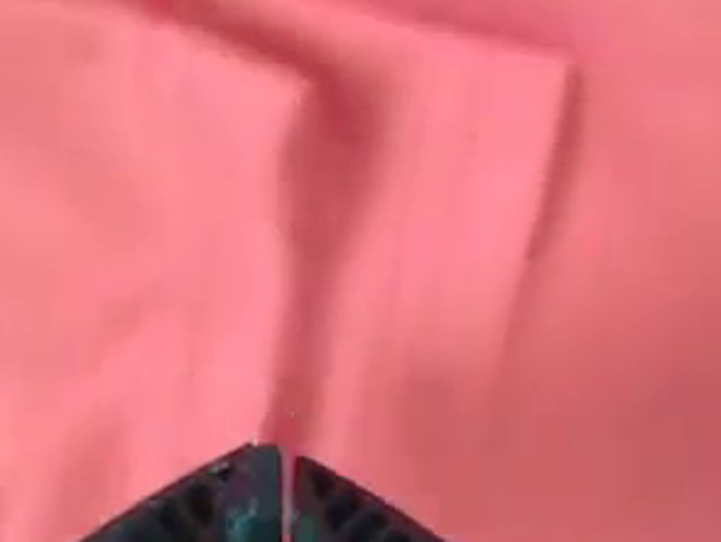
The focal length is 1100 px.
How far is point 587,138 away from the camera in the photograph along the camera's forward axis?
0.15 meters

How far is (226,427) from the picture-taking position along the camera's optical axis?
0.15m

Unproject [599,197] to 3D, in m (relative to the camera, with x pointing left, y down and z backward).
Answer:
(-0.033, -0.010, -0.151)

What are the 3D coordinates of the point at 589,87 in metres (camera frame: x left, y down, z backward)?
(-0.031, -0.025, -0.149)

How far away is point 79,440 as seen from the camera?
0.15 metres

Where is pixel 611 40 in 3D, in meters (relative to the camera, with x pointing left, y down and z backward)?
(-0.034, -0.031, -0.152)

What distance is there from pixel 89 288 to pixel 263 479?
38 mm

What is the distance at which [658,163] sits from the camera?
15.2cm

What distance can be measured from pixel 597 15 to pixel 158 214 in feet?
0.21

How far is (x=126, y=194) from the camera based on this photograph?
0.470 feet

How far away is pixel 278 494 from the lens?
0.13 meters

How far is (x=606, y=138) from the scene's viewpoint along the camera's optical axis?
0.15 metres

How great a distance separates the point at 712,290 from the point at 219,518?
0.08 meters

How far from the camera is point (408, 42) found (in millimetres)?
142

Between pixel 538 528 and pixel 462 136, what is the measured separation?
5.9 centimetres

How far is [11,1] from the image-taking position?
13.6cm
